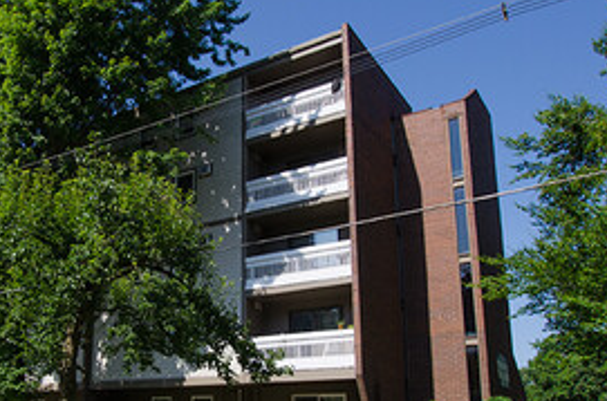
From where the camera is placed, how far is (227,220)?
23.6 meters

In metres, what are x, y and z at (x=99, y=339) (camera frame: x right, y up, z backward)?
(-8.13, -5.51, -24.49)

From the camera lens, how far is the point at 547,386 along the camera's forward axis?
61.4 m

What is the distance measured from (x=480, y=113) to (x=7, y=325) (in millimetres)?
25224

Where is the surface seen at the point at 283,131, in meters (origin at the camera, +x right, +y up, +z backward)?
(-0.89, 2.41, -24.03)

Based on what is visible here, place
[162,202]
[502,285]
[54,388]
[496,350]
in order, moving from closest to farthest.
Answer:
1. [162,202]
2. [502,285]
3. [54,388]
4. [496,350]

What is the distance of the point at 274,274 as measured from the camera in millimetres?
22113

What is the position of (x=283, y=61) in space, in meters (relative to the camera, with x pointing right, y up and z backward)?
(-0.92, 4.87, -24.38)

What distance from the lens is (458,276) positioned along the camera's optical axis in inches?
1049

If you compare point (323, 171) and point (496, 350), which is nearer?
point (323, 171)

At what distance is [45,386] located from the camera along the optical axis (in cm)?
2239

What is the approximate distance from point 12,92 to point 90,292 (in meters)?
9.57

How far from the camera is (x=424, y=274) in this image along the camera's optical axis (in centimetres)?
2718

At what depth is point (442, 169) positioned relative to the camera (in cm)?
2877

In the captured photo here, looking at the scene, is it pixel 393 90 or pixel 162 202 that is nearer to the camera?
pixel 162 202

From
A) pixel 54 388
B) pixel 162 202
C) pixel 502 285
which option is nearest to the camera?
pixel 162 202

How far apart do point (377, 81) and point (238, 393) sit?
13054mm

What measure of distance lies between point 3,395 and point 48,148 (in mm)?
8193

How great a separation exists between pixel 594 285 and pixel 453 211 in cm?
1119

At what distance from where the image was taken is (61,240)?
488 inches

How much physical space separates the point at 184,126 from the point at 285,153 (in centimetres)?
402

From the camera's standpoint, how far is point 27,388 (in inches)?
680

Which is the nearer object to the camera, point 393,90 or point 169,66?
point 169,66
